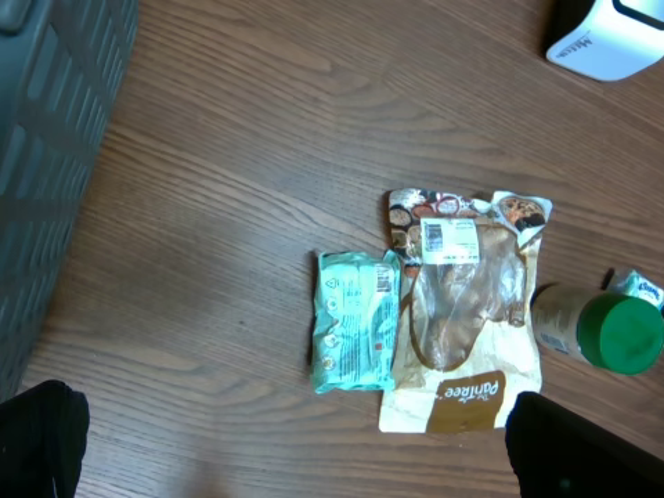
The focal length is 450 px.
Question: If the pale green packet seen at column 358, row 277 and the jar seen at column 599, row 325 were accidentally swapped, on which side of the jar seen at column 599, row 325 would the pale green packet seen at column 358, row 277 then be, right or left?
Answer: right

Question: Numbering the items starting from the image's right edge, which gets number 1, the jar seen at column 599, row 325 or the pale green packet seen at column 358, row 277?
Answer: the jar

